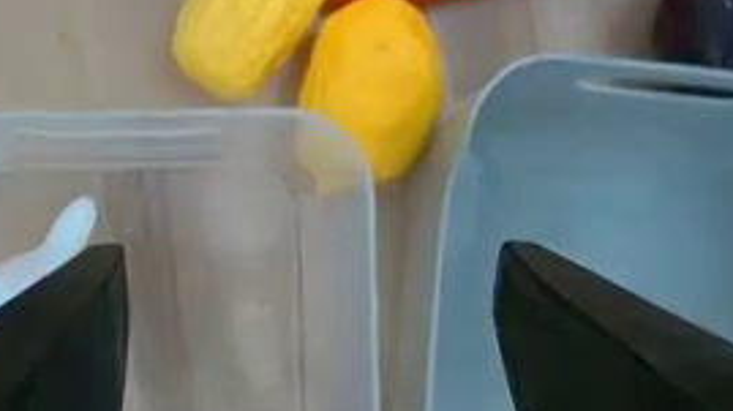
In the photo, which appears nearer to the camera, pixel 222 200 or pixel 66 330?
pixel 66 330

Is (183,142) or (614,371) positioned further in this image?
(183,142)

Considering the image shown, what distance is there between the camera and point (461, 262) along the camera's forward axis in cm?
33.0

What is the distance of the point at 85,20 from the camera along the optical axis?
30.1 cm

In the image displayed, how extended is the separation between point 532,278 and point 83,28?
24.5cm

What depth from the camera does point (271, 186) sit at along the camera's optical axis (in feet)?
1.04

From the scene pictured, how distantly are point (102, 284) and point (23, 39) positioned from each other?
0.780 feet

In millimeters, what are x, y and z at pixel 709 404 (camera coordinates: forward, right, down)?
(72, 25, 15)

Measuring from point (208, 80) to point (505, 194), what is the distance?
0.12m

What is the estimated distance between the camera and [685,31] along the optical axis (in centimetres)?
31.3

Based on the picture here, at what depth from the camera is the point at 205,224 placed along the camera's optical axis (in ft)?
1.02

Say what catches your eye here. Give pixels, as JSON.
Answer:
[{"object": "pale grey bin", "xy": [688, 295]}, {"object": "clear bin", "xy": [140, 352]}]

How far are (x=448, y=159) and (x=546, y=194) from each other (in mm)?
78

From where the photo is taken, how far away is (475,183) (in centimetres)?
33.1

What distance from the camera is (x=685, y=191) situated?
0.35 meters

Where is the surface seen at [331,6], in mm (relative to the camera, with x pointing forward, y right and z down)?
(310, -13, -71)

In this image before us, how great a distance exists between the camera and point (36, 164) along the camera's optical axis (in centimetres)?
29.7
